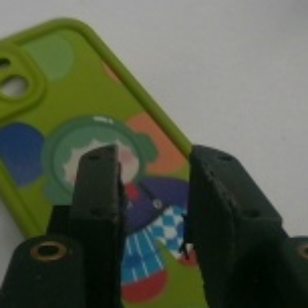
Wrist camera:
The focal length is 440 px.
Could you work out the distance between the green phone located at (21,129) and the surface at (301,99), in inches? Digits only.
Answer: 5.3
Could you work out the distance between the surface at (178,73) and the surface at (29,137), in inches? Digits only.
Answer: 3.3
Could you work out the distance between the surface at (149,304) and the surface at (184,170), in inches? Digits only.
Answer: 2.1
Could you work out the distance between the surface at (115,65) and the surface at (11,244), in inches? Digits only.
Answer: 3.6
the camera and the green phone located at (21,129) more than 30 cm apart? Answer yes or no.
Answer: No
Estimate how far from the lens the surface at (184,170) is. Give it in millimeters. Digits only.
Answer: 176
